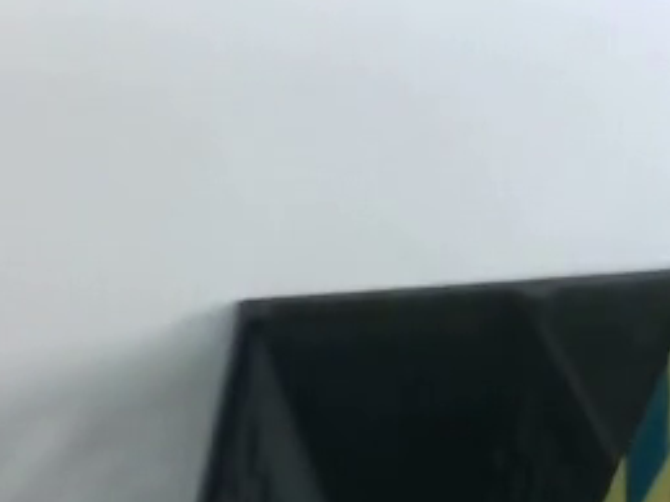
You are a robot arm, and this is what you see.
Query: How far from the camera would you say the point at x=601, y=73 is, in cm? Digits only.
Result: 42.6
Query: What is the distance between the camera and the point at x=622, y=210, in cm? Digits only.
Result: 46.9
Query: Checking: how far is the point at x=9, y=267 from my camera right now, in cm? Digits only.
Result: 40.9
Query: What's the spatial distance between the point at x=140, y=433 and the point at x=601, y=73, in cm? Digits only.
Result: 17.2
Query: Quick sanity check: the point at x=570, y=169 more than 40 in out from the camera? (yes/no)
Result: no
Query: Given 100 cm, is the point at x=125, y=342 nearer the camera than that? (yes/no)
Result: yes
